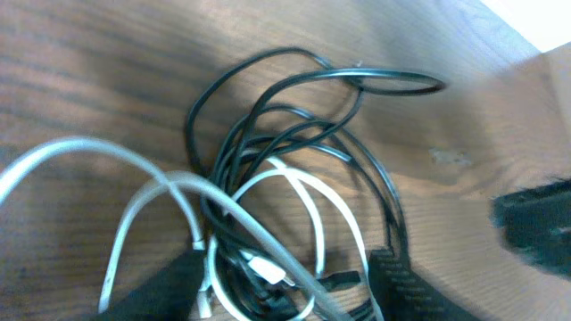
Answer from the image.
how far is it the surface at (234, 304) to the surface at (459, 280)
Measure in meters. approx. 0.228 m
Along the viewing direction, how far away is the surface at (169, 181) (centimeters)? approx. 14.7 cm
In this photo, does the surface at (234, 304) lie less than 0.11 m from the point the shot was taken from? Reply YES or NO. NO
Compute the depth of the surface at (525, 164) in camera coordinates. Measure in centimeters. approx. 43.4 cm
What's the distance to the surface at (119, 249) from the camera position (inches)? approx. 5.1 in
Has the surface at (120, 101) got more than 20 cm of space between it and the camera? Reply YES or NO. NO
